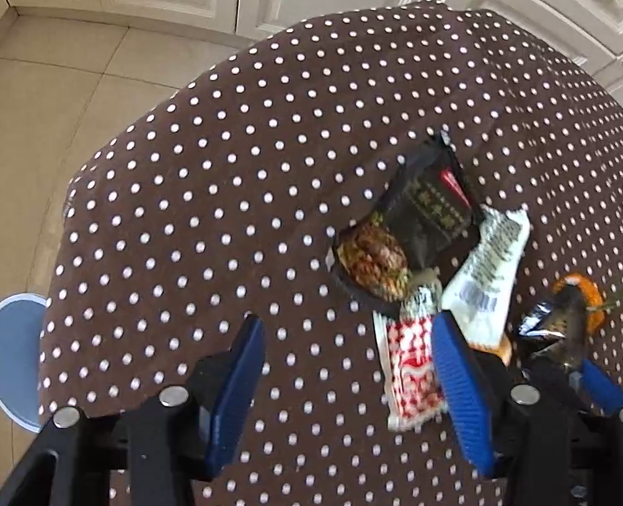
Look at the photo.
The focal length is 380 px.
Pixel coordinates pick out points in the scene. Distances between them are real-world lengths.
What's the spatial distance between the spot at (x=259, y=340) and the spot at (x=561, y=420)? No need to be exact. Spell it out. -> Eight centimetres
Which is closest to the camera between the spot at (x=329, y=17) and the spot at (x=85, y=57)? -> The spot at (x=329, y=17)
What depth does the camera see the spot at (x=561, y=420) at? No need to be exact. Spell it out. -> Six centimetres
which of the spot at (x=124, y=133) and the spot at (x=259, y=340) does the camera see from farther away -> The spot at (x=124, y=133)
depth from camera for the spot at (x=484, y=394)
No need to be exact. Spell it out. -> Eight centimetres
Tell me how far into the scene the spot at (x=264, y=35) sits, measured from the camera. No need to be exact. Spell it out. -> Eighty-one centimetres
